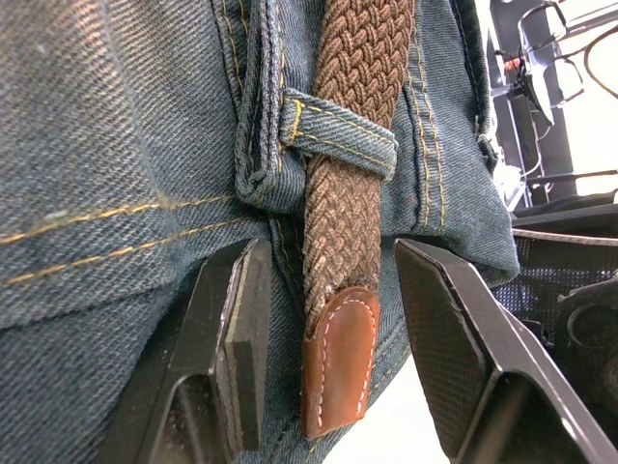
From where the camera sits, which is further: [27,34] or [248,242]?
[248,242]

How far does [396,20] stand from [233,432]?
107 mm

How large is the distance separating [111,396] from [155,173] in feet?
0.14

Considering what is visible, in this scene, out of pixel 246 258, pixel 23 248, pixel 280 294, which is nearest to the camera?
pixel 23 248

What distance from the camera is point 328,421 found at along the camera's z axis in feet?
0.29

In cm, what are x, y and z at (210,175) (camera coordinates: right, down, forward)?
(-2.1, -1.2, 8.7)

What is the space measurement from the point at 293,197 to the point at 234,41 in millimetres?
39

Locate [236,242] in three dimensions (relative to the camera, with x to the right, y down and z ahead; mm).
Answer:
(-16, 3, 90)

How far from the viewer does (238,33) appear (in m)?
0.09

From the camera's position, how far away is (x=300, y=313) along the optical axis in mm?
107

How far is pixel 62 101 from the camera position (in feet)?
0.19

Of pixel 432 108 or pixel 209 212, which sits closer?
pixel 209 212

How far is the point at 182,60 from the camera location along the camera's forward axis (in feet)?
0.27

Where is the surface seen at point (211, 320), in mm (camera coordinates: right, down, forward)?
(-15, 15, 61)

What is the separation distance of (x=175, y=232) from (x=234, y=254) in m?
0.01

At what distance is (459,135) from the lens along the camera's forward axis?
0.14 metres

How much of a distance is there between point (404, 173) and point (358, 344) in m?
0.06

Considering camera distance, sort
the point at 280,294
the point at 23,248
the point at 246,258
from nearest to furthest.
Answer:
the point at 23,248
the point at 246,258
the point at 280,294

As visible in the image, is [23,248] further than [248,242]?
No

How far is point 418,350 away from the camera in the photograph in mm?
85

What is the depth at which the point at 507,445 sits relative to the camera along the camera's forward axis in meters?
0.06

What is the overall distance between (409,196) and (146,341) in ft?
0.29

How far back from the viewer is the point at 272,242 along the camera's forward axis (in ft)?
0.33
